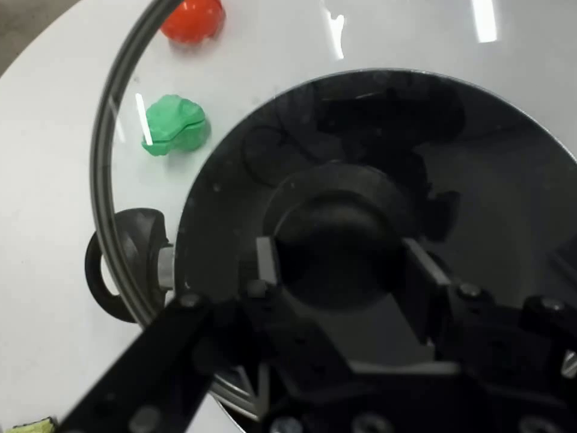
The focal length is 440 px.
The estimated depth of point (44, 290) from the camera is 18.3 in.
From point (549, 74) to point (44, 290) it is 20.0 in.
The straight-line distance between point (555, 284) and point (406, 238) is 3.3 in.
